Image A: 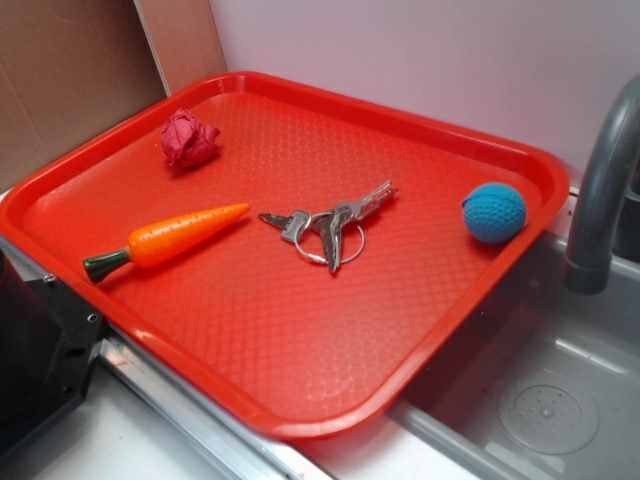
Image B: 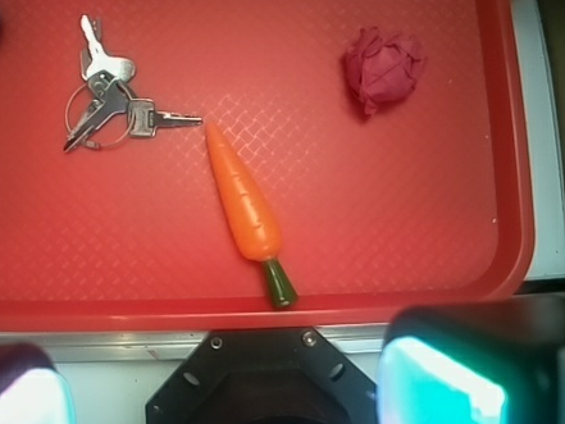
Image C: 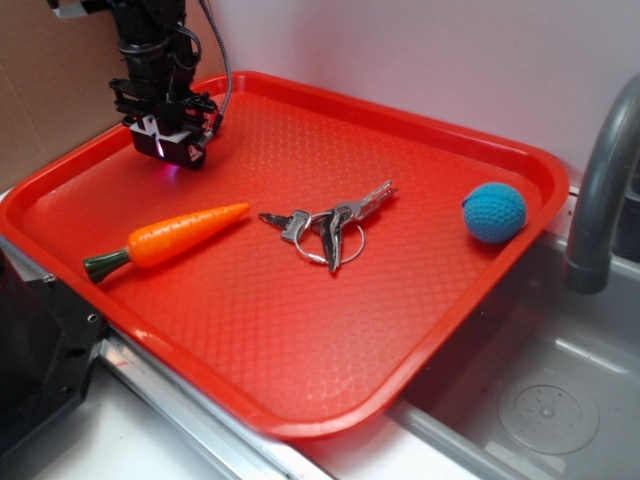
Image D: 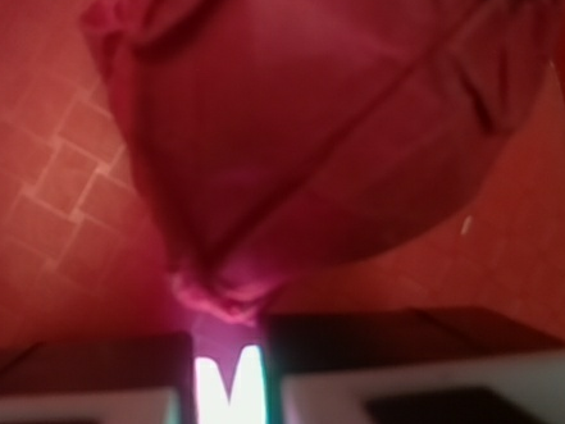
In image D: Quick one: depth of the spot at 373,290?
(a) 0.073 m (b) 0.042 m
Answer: a
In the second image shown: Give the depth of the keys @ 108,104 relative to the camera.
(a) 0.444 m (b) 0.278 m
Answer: b
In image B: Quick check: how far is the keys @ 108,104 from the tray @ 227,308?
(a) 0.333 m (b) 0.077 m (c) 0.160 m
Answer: c
